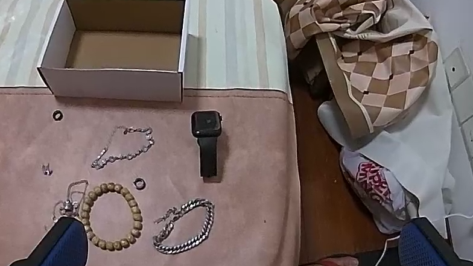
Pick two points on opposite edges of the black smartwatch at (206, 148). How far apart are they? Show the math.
True size: about 7.8 cm
Opposite edges: (206, 110), (206, 179)
Apparent size = 179 - 110 = 69 px
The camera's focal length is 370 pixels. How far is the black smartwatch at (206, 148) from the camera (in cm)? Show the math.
Depth = focal length * true size / apparent size = 370 * 7.8 / 69 = 41.8 cm
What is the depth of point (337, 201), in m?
0.89
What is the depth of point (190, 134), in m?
0.46
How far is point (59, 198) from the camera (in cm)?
39.4
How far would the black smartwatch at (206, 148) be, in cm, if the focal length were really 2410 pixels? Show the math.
Depth = focal length * true size / apparent size = 2410 * 7.8 / 69 = 272.4 cm
